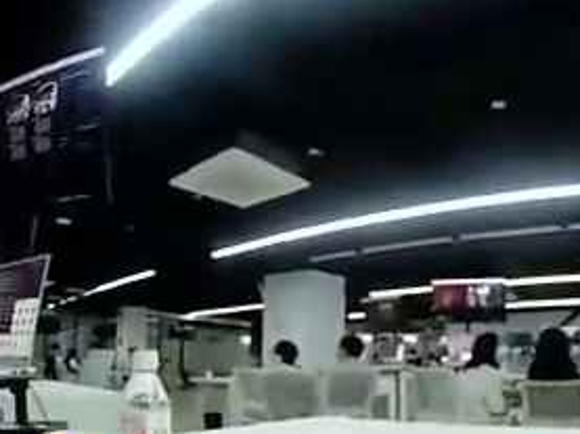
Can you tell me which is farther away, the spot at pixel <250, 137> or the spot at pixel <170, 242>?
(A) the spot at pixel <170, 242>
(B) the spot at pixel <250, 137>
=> A
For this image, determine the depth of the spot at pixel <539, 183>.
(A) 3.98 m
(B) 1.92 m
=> A
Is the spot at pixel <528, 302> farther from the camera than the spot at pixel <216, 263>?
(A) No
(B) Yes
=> A
